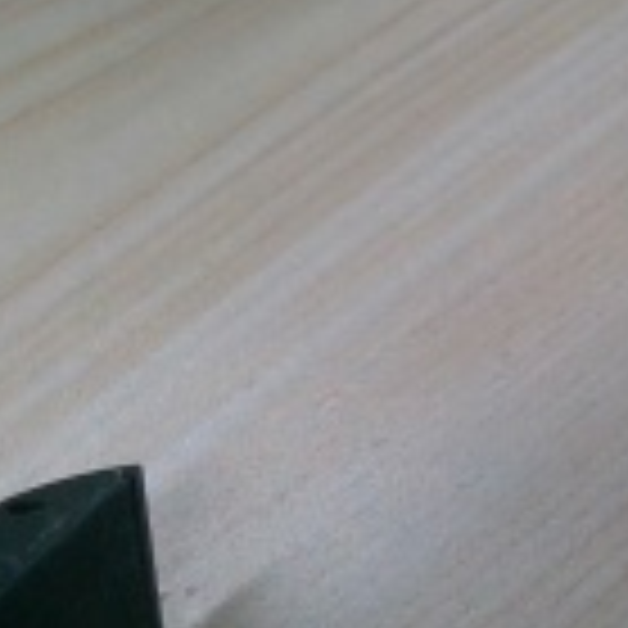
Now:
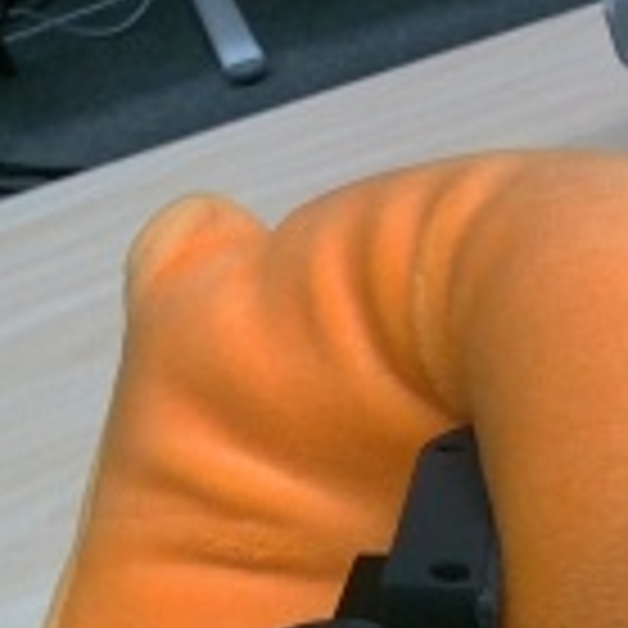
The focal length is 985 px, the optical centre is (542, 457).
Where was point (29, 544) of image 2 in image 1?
out of view
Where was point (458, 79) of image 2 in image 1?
out of view
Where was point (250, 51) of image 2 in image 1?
out of view
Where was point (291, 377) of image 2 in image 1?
out of view
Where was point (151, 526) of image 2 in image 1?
out of view
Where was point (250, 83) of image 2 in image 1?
out of view
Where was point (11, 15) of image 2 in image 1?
out of view
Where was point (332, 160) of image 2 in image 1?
out of view
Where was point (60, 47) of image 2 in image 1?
out of view
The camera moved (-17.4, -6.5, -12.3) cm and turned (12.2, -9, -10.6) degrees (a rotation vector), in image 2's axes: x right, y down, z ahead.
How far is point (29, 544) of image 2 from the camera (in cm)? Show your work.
In image 1: out of view, so can't triangulate
Estimated depth: about 29.6 cm
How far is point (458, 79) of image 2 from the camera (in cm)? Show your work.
In image 1: out of view, so can't triangulate
Estimated depth: about 44.9 cm
